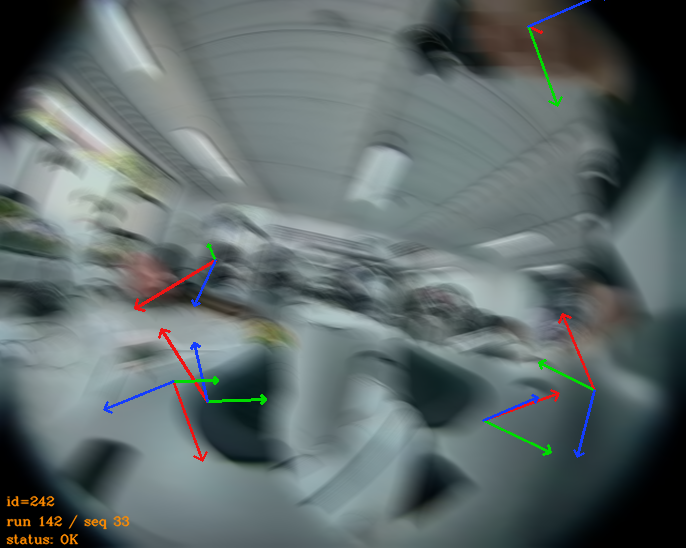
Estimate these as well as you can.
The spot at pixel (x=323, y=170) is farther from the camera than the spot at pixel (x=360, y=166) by 0.5 m.
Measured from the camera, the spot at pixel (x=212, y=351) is 0.4 m away.
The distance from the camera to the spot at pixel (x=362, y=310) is 2.1 m.
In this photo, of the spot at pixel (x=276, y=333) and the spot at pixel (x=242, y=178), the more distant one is the spot at pixel (x=242, y=178).
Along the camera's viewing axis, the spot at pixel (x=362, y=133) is 1.6 m out.
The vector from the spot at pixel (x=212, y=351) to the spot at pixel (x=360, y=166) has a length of 2.3 m.
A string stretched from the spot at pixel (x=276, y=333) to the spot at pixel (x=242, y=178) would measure 3.7 m.
